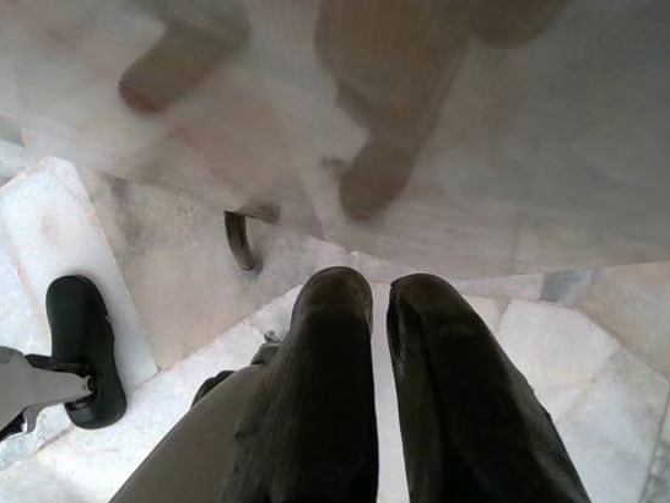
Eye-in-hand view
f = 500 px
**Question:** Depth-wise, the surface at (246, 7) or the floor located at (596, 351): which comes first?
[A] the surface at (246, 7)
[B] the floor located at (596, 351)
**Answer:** [A] the surface at (246, 7)

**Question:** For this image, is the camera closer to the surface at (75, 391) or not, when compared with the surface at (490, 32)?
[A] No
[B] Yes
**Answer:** [A] No

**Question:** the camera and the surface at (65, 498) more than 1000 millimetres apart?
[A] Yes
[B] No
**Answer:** [B] No

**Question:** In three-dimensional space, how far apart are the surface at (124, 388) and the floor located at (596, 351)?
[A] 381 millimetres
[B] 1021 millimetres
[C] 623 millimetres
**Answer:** [C] 623 millimetres

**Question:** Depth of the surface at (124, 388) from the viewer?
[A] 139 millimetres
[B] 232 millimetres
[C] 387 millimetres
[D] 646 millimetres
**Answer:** [D] 646 millimetres

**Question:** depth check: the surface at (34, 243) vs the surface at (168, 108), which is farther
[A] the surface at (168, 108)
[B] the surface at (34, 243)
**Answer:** [B] the surface at (34, 243)

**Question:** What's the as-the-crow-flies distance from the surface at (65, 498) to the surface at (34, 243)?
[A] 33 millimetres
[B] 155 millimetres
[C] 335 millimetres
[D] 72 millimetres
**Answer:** [C] 335 millimetres

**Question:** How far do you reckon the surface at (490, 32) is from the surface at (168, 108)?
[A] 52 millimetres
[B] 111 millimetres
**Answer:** [B] 111 millimetres

